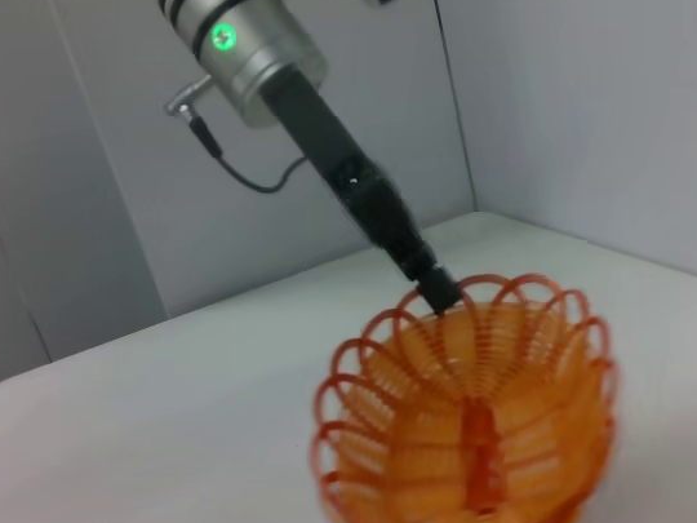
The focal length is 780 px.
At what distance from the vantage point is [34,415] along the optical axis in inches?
29.02

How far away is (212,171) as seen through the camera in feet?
2.891

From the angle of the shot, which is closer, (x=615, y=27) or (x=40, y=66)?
(x=615, y=27)

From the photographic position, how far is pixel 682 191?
64.2cm

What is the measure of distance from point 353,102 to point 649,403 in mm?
534

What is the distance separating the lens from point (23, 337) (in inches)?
46.80

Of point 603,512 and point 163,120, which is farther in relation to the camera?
point 163,120

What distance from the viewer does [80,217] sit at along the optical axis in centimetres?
117.1

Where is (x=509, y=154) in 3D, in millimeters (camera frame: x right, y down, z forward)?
(181, -121, 882)

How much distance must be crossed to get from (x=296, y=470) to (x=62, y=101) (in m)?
0.791

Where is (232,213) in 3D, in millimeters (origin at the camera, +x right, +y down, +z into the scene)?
(-133, -55, 902)

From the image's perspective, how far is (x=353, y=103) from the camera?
920mm

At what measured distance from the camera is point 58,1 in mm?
789

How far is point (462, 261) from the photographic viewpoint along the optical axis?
832mm

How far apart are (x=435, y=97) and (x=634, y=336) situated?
0.459 meters

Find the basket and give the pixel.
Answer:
(475, 448)

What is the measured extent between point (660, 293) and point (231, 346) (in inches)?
15.61

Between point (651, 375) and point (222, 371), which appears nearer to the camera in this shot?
point (651, 375)
